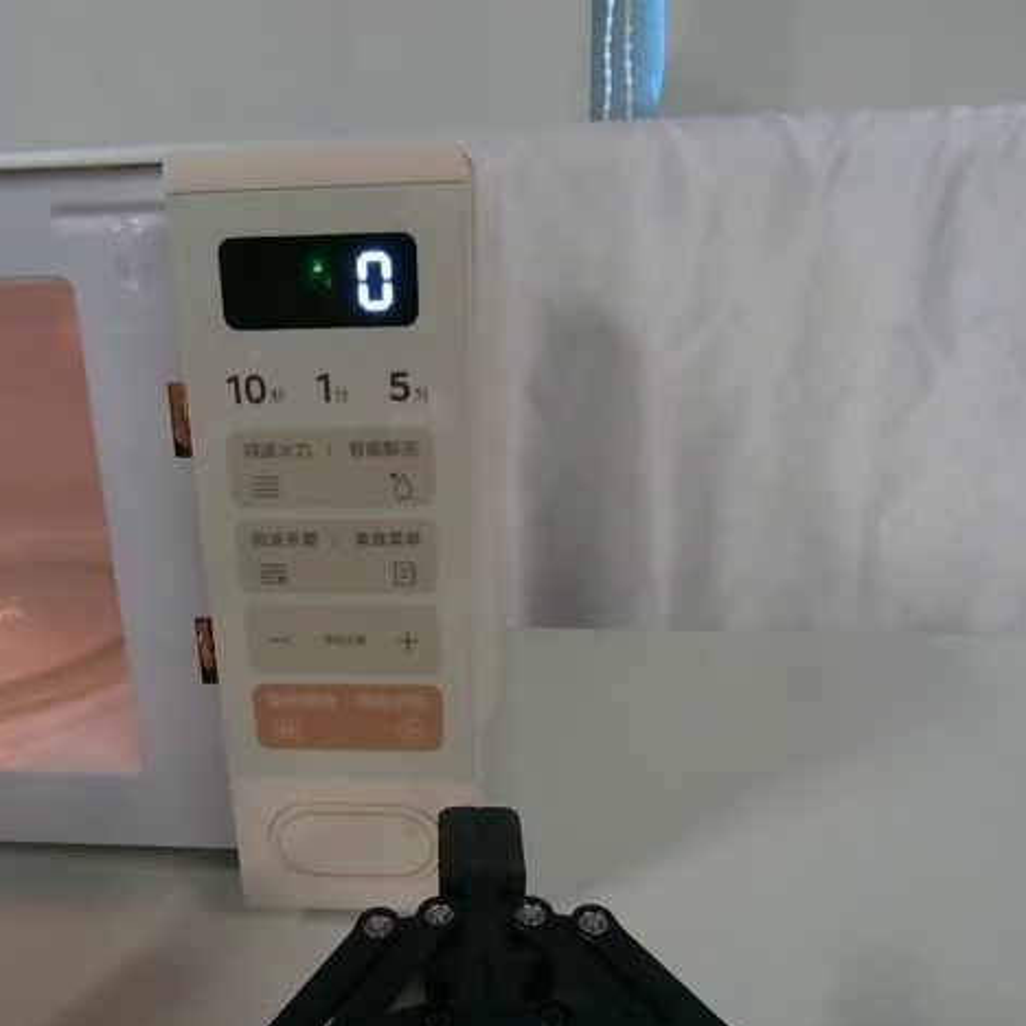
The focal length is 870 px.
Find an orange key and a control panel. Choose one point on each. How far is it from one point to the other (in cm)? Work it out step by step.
Orange key: at (351, 717), depth ~ 26.9 cm
Control panel: at (327, 505), depth ~ 24.9 cm
Gap in the image plane ~ 6.6 cm
Depth gap = 26.9 - 24.9 = 2.0 cm
Straight-line distance = sqrt(gap in the image plane**2 + depth gap**2) = sqrt(6.6**2 + 2.0**2) = 6.9 cm
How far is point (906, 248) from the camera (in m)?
0.518
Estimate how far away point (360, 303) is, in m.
0.231
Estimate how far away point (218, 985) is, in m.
0.279
